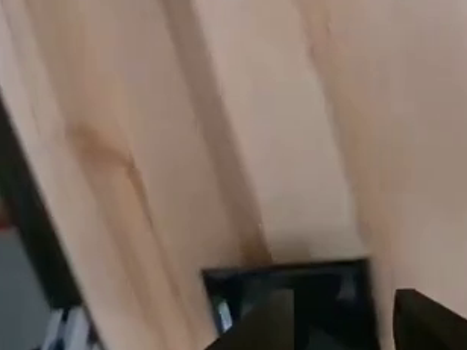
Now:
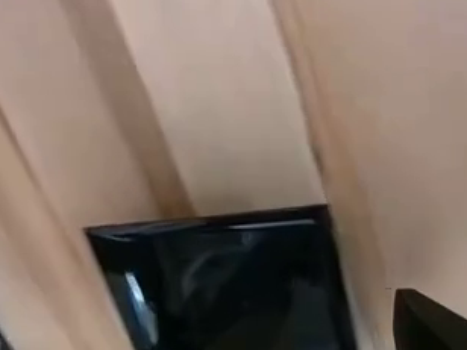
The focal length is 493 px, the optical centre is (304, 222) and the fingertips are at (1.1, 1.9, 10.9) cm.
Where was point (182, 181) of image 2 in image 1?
[264, 238]
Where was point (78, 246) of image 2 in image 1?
[181, 284]
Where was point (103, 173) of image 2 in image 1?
[209, 233]
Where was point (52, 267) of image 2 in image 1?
[157, 299]
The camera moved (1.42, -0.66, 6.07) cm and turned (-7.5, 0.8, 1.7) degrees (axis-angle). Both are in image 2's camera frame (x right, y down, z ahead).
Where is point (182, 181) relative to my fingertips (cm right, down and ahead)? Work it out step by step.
Match in image 1: (264, 238)
Lens distortion: small
Corrected for the turn = (264, 238) rotated by (7.5, -0.8, -1.7) degrees = (256, 175)
Shift in x = 256 - 182 = 74 px
Pixels from centre = 256 - 304 = -48 px
Depth = (focal length * move right - pixels from centre * move ahead) / shift = (493 * 1.42 - (-48) * 6.07) / 74 = (700.06 - (-291.36)) / 74 = 991.42 / 74 = 13.4 cm
Right of the camera = (x - centre x) * depth / focal length = (182 - 304) * 13.4 / 493 = -3.3 cm
Down from the camera = (y - centre y) * depth / focal length = (181 - 222) * 13.4 / 493 = -1.1 cm
From the fingertips = (right, down, depth) - fingertips = (-3.3, -1.1, 13.4) - (1.1, 1.9, 10.9) = (-4.4, -3.0, 2.5) cm
Between the fingers? no
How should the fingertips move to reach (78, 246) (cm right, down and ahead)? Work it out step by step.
Match in image 1: (181, 284)
Lens distortion: small
Corrected for the turn = (181, 284) rotated by (7.5, -0.8, -1.7) degrees = (176, 223)
Shift in x = 176 - 78 = 98 px
Pixels from centre = 176 - 304 = -128 px
Depth = (focal length * move right - pixels from centre * move ahead) / shift = (493 * 1.42 - (-128) * 6.07) / 98 = (700.06 - (-776.96)) / 98 = 1477.02 / 98 = 15.1 cm
Right of the camera = (x - centre x) * depth / focal length = (78 - 304) * 15.1 / 493 = -6.9 cm
Down from the camera = (y - centre y) * depth / focal length = (246 - 222) * 15.1 / 493 = 0.7 cm
From the fingertips = (right, down, depth) - fingertips = (-6.9, 0.7, 15.1) - (1.1, 1.9, 10.9) = (-8.0, -1.2, 4.2) cm
Between the fingers? no
